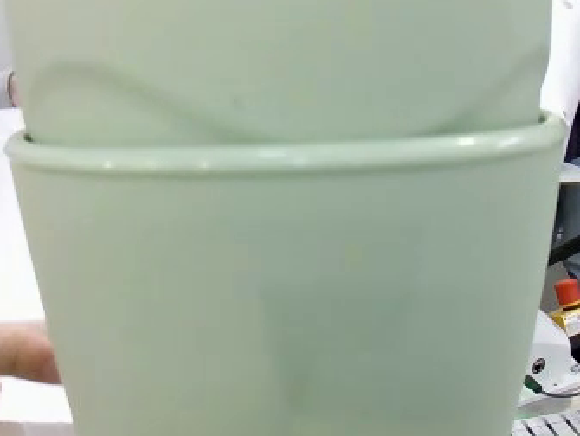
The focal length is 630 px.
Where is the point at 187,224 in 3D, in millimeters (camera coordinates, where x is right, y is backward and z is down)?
(-10, -61, 1)

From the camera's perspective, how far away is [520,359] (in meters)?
0.079

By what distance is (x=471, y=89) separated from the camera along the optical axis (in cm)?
6.3

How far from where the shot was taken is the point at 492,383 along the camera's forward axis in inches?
3.03

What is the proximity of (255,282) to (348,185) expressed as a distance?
1.4 centimetres

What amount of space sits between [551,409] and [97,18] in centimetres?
83.5

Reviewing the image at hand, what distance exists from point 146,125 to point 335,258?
0.023m

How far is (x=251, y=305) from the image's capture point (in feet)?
0.212

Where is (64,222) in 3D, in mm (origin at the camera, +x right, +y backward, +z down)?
(-25, -66, 0)

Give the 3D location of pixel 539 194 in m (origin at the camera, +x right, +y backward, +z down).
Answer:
(0.029, -0.070, -0.003)

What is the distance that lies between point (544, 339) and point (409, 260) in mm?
825

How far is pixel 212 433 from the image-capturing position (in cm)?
7.1

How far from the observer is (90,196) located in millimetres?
63

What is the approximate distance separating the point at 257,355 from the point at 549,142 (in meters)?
0.041

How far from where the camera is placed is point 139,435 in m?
0.073

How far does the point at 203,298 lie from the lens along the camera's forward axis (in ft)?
0.211

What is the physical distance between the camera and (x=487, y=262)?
68 millimetres
